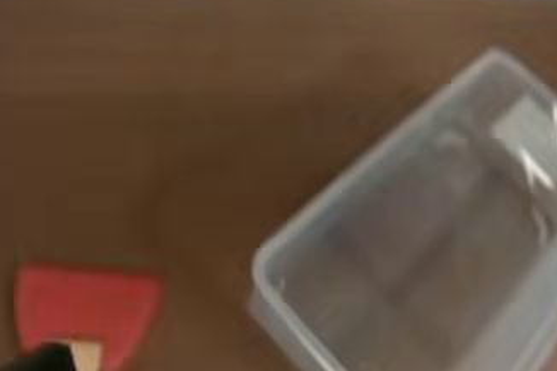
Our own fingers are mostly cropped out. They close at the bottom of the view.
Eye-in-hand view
tool tip to the container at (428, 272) along axis: 33.5 cm
the container left-right relation to gripper: right
